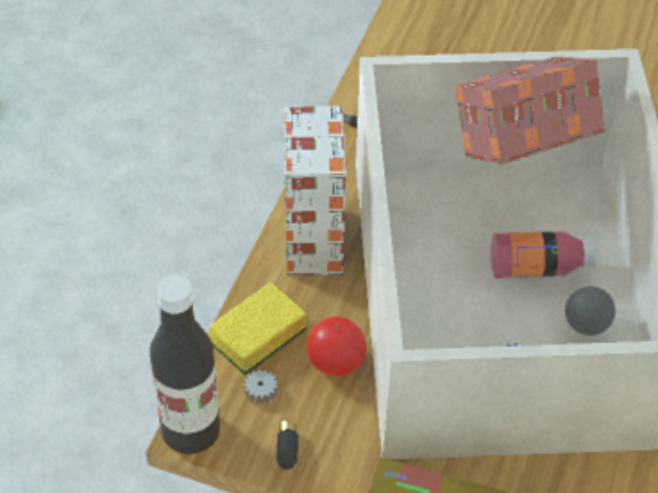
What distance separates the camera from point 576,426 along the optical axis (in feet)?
4.46

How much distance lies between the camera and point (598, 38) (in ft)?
5.87

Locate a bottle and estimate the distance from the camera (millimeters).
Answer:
(539, 254), 1501 millimeters

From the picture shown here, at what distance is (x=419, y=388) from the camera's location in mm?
1295

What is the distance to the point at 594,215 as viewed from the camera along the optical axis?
5.236 ft

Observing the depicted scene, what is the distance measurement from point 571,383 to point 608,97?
1.320 ft

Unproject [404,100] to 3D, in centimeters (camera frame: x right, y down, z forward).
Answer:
(8.4, -16.1, 155.1)

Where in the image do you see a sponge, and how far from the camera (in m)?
[258, 327], 1.452 m

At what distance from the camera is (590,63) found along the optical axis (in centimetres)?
145.6

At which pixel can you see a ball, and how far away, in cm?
[590,311], 145.0 cm

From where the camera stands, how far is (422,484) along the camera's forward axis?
4.360 feet

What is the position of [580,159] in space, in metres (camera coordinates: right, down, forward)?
(0.292, -0.101, 1.640)

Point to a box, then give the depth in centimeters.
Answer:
(530, 109), 143.2 centimeters

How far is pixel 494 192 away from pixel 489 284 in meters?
0.14

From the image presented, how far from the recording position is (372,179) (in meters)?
1.40

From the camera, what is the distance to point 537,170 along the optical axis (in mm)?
1639

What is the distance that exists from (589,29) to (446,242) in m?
0.41
